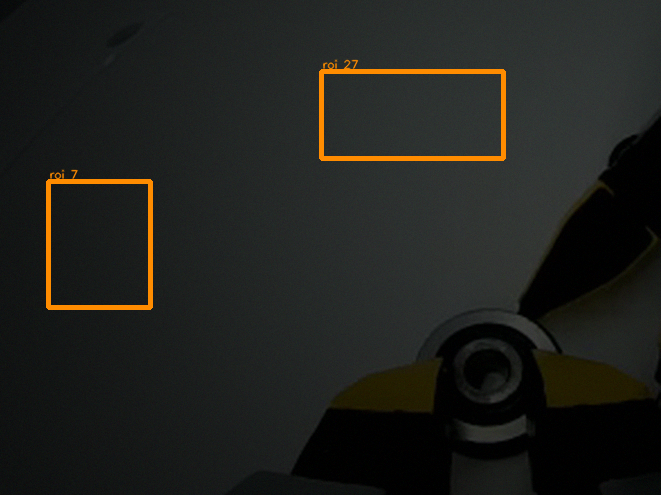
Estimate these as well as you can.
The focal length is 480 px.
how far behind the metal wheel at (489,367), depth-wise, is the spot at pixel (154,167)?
Around 12.5 cm, I think.
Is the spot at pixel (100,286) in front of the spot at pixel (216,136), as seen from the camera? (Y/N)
Y.
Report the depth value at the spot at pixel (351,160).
It's 21.3 cm away.
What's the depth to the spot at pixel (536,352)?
Depth: 11.1 cm.
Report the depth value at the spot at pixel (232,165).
23.6 cm or so.
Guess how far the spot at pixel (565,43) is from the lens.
Estimated at 21.8 cm.
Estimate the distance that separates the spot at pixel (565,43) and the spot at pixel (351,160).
That's roughly 13.6 cm.
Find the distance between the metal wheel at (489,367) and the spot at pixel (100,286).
Looks like 18.2 cm.
